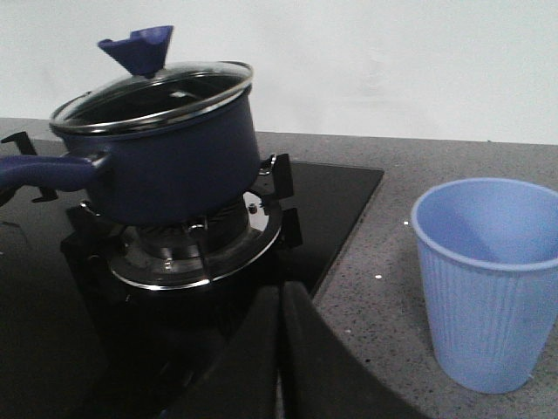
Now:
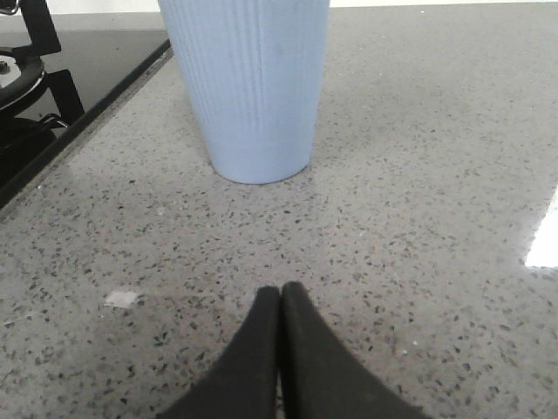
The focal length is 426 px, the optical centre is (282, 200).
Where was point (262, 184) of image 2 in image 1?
[485, 394]
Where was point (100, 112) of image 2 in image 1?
[329, 268]
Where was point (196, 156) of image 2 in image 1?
[418, 342]
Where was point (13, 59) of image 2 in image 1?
[259, 200]
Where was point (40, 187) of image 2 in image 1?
hidden
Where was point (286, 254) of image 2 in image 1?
out of view
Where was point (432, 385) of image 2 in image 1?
out of view
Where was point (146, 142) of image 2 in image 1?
[372, 314]
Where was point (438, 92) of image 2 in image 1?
out of view
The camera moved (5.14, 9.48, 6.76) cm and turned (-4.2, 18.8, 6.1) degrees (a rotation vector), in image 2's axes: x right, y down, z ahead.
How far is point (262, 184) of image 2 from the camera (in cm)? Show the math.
In image 1: (485, 394)
Lens distortion: small
Without the rotation = (485, 394) rotated by (4.2, -18.8, -6.1) degrees = (344, 328)
Parallax in y = 328 - 184 = 144 px
Pixels from centre = 328 - 200 = 128 px
Depth = (focal length * move down - pixels from centre * move ahead) / parallax = (426 * 9.48 - 128 * 6.76) / 144 = (4038.48 - 865.28) / 144 = 3173.2 / 144 = 22.0 cm
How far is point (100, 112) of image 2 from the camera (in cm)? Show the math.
In image 1: (329, 268)
Lens distortion: small
Without the rotation = (329, 268) rotated by (4.2, -18.8, -6.1) degrees = (193, 239)
Parallax in y = 239 - 112 = 127 px
Pixels from centre = 239 - 200 = 39 px
Depth = (focal length * move down - pixels from centre * move ahead) / parallax = (426 * 9.48 - 39 * 6.76) / 127 = (4038.48 - 263.64) / 127 = 3774.84 / 127 = 29.7 cm
